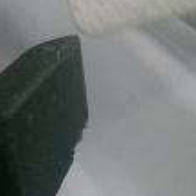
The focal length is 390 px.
Q1. Compared with point [49, 173], is point [94, 159] closer to the camera?
A) Yes B) No
A1. B) No

Q2. how far away is point [34, 161] from the camera in this shot
A) 5 cm B) 8 cm C) 13 cm
A2. B) 8 cm

Q3. Between point [54, 49] and point [144, 175], how much farther out is the latter?
A) 7 cm B) 61 cm C) 14 cm D) 29 cm
A3. A) 7 cm

Q4. Tell me how far into the scene point [99, 164] sits, measured from the camera.
A) 63 cm B) 9 cm C) 17 cm D) 32 cm
A4. C) 17 cm

